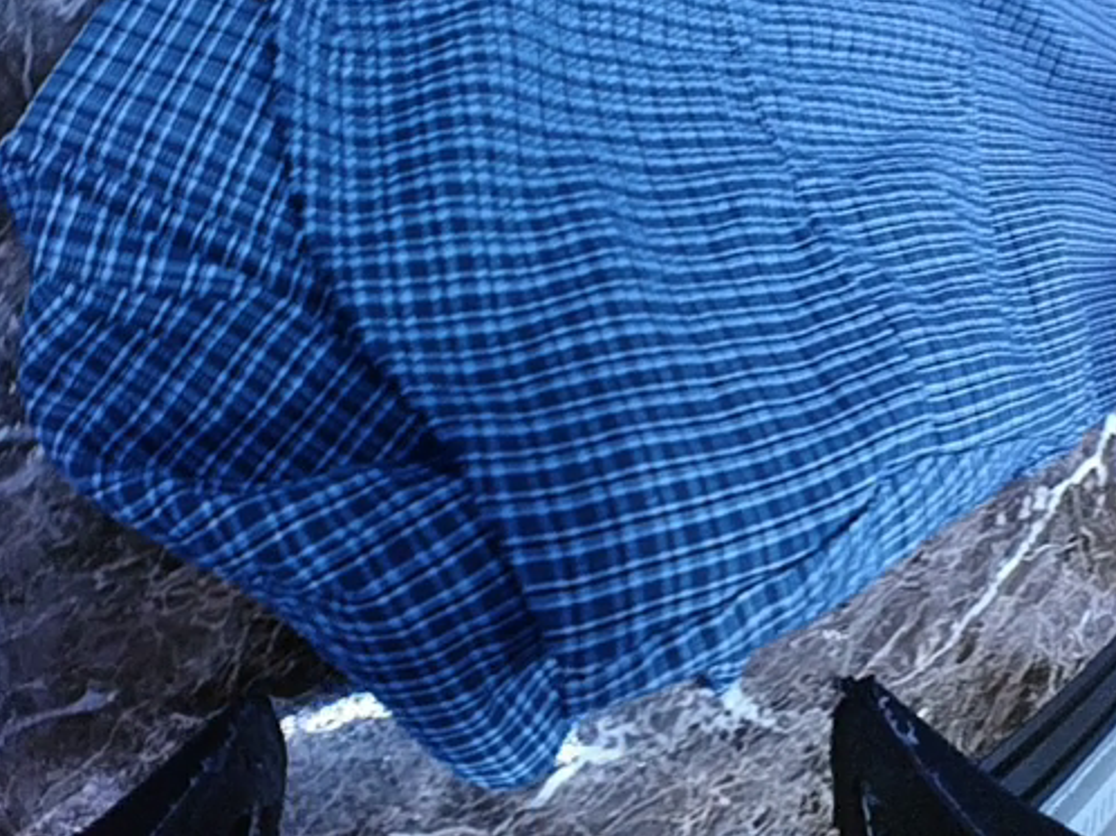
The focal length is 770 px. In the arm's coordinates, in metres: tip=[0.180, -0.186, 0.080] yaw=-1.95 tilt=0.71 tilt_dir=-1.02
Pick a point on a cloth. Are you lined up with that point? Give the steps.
Cloth: at (680, 189)
Spot straight below the gripper: (467, 667)
Error right in the picture ≈ 0.060 m
Error up in the picture ≈ 0.096 m
Picture right, in the arm's axes = (cos(yaw), sin(yaw)) = (cos(-1.95), sin(-1.95)) = (-0.370, -0.929)
Picture up, in the arm's axes = (-sin(yaw), cos(yaw)) = (0.929, -0.370)
Move = error right · picture right + error up · picture up = 0.060 · (-0.370, -0.929) + 0.096 · (0.929, -0.370) = (0.067, -0.091) m
Goal = tip + move = (0.180, -0.186) + (0.067, -0.091) = (0.247, -0.277) m
Distance to move = √(0.067² + (-0.091)²) = 0.113 m
Lined up (within 0.02 m)? 0.113 ≥ 0.02, so no
